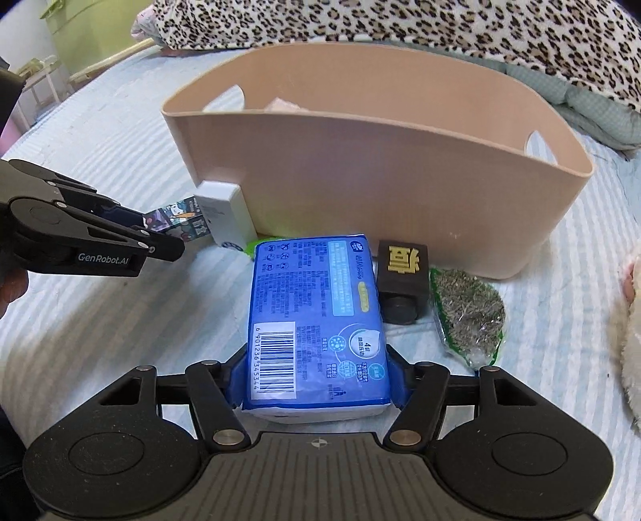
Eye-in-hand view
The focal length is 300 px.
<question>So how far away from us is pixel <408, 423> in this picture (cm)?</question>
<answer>~6.3 centimeters</answer>
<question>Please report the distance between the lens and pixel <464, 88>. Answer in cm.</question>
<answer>~23.9 centimeters</answer>
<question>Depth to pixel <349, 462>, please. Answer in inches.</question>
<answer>~2.0 inches</answer>
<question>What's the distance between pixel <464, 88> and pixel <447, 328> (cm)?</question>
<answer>~25.3 centimeters</answer>
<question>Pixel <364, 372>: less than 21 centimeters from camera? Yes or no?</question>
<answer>yes</answer>
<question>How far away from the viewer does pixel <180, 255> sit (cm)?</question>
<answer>~20.6 centimeters</answer>
